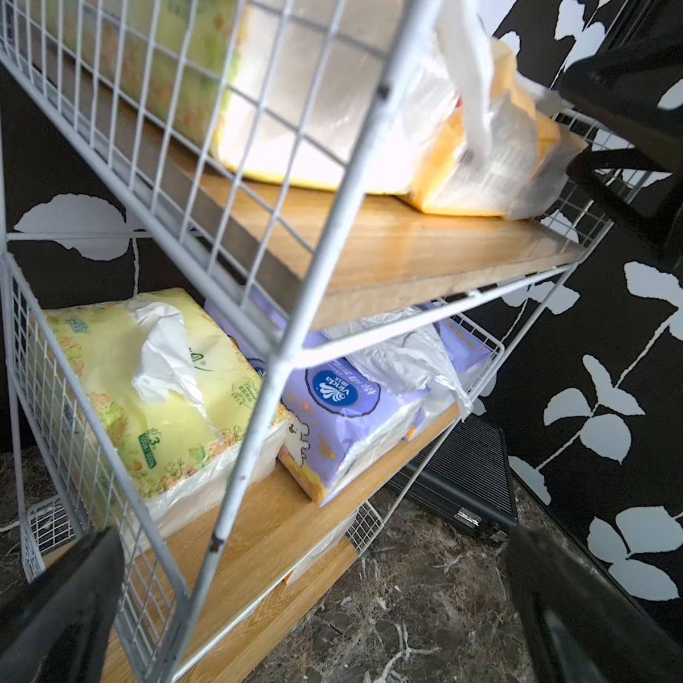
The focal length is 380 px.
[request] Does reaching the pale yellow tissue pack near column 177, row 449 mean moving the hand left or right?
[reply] left
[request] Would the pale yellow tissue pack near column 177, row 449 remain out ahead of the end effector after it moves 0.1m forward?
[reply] No.
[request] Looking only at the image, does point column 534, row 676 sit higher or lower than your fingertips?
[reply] Lower.
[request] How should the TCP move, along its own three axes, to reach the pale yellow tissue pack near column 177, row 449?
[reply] Left: 0.063m, down: 0.031m and forward: 0.066m.
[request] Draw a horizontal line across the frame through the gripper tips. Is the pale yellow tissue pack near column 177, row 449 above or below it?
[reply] Above.
